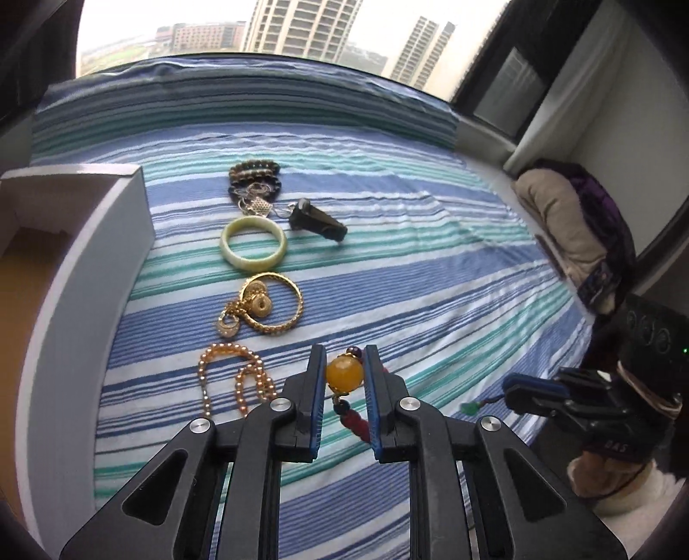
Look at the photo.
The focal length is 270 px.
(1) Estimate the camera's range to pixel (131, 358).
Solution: 6.7 in.
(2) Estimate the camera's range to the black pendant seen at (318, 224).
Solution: 11.8 in.
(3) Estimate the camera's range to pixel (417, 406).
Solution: 3.1 in.
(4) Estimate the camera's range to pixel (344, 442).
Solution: 7.8 in.
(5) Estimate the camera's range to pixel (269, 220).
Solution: 11.6 in.
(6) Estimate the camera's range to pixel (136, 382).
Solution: 6.4 in.
